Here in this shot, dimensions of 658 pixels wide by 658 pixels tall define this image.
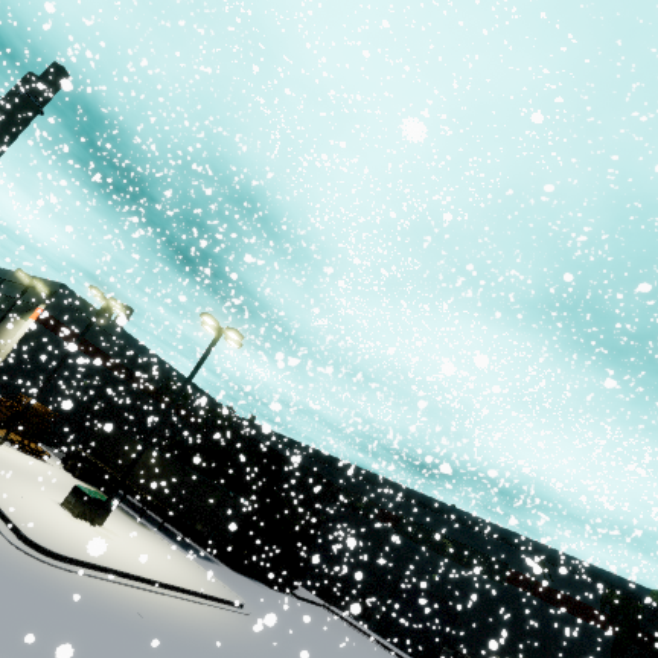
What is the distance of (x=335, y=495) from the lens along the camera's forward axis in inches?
1636

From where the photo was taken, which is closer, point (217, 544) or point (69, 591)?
point (69, 591)

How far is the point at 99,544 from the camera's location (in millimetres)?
4540

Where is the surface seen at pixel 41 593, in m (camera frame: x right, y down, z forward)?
(-6.77, 6.28, 10.82)

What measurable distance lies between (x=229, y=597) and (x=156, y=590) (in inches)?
183

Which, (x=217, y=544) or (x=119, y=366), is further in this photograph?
(x=119, y=366)

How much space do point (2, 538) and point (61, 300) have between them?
92.7 feet

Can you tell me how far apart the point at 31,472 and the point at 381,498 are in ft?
85.3

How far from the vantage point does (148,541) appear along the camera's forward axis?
863 inches

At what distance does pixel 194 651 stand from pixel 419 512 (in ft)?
91.5

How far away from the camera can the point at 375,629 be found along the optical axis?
109ft

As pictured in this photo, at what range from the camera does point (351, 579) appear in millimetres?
36078

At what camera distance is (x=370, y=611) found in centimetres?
3415

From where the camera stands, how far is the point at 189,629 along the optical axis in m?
13.7

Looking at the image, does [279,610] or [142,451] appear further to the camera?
[279,610]

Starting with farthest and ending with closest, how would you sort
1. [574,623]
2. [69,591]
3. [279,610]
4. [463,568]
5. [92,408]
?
[92,408], [463,568], [574,623], [279,610], [69,591]

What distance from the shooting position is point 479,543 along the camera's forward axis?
33.8 meters

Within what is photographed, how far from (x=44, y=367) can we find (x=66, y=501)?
2151 cm

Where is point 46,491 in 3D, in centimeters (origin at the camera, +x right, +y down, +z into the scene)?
(-1234, 722, 2067)

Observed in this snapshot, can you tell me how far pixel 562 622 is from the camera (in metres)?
28.6

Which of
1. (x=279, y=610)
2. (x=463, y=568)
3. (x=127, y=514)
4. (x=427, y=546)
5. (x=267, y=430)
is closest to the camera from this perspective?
(x=267, y=430)

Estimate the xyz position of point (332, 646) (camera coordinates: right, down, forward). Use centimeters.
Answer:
(19, 1583, 2224)

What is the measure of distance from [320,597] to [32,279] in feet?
105
